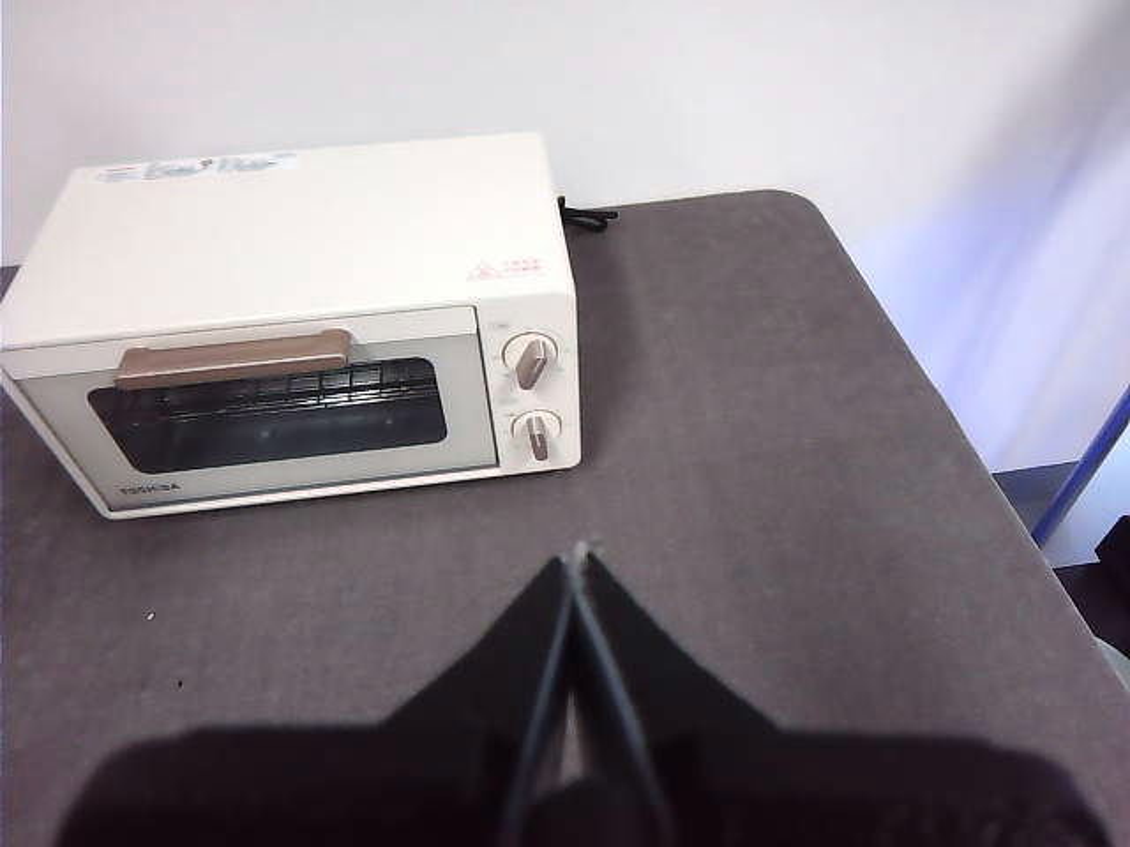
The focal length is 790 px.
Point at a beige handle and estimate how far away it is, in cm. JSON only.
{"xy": [304, 353], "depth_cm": 47.6}
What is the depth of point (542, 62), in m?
0.789
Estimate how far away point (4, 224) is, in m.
0.825
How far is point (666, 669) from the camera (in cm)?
9.2
